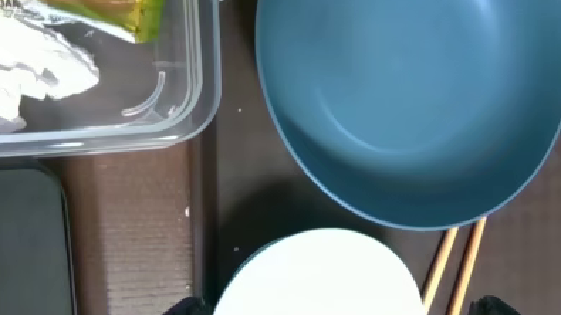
Between the spot at (500, 222) and the spot at (243, 73), the one that comes first in depth is the spot at (243, 73).
A straight line from the spot at (182, 190) to the spot at (297, 270) would be 8.1 centimetres long.
The camera's distance to the spot at (182, 220) comes out to 26.9 centimetres.
The spot at (297, 270) is at a depth of 27.3 centimetres.
Along the camera's viewing axis, the spot at (155, 83) is 25.8 centimetres out.
